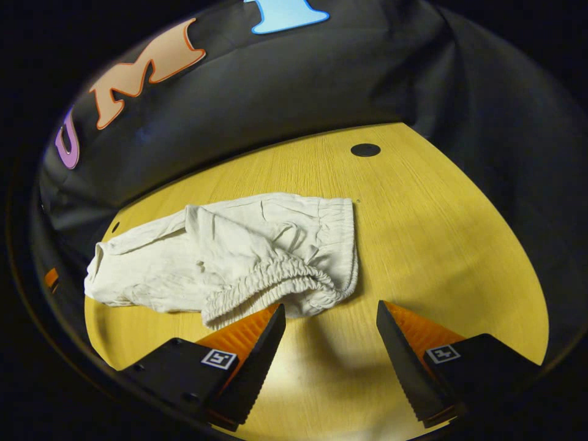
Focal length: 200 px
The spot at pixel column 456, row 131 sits 0.40 metres from the camera.
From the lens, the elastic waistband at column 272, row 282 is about 0.16 metres away.
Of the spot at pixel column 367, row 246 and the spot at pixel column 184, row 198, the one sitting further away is the spot at pixel column 184, row 198.
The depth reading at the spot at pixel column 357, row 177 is 0.29 metres.
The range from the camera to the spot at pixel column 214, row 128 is 0.41 metres.
